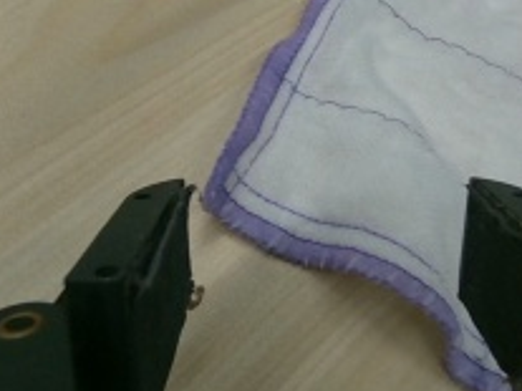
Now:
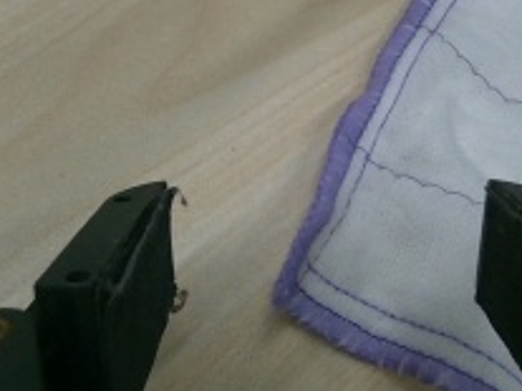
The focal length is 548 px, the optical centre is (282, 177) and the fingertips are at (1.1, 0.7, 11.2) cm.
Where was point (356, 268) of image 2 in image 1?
[283, 181]
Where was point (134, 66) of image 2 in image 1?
[89, 24]
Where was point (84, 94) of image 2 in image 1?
[44, 49]
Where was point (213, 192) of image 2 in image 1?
[156, 123]
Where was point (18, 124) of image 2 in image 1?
out of view
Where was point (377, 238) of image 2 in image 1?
[302, 154]
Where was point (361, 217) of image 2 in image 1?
[287, 137]
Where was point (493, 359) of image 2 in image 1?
[398, 243]
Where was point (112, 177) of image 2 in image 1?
[67, 115]
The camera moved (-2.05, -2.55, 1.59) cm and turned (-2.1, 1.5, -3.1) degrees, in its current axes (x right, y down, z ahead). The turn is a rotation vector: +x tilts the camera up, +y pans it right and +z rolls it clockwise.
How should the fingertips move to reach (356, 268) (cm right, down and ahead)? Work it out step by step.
Same point in image 1: (283, 181)
Lens distortion: small
Without the rotation = (283, 181) rotated by (2.1, -1.5, 3.1) degrees = (269, 161)
Disparity in y = 161 - 268 = -107 px
Pixels from centre = 161 - 177 = -16 px
Depth = (focal length * move down - pixels from centre * move ahead) / disparity = (548 * (-2.55) - (-16) * 1.59) / (-107) = (-1397.4 - (-25.44)) / (-107) = -1371.96 / (-107) = 12.8 cm
Right of the camera = (x - centre x) * depth / focal length = (356 - 282) * 12.8 / 548 = 1.7 cm
Down from the camera = (y - centre y) * depth / focal length = (268 - 177) * 12.8 / 548 = 2.1 cm
From the fingertips = (right, down, depth) - fingertips = (1.7, 2.1, 12.8) - (1.1, 0.7, 11.2) = (0.6, 1.4, 1.6) cm
If I closed now, would that point be between the fingertips? no
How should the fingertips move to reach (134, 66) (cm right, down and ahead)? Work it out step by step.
Same point in image 1: (89, 24)
Lens distortion: small
Without the rotation = (89, 24) rotated by (2.1, -1.5, 3.1) degrees = (80, -10)
Disparity in y = -10 - 66 = -76 px
Pixels from centre = -10 - 177 = -187 px
Depth = (focal length * move down - pixels from centre * move ahead) / disparity = (548 * (-2.55) - (-187) * 1.59) / (-76) = (-1397.4 - (-297.33)) / (-76) = -1100.07 / (-76) = 14.5 cm
Right of the camera = (x - centre x) * depth / focal length = (134 - 282) * 14.5 / 548 = -3.9 cm
Down from the camera = (y - centre y) * depth / focal length = (66 - 177) * 14.5 / 548 = -2.9 cm
From the fingertips = (right, down, depth) - fingertips = (-3.9, -2.9, 14.5) - (1.1, 0.7, 11.2) = (-5.0, -3.6, 3.3) cm
If I closed now, would that point be between the fingertips? no
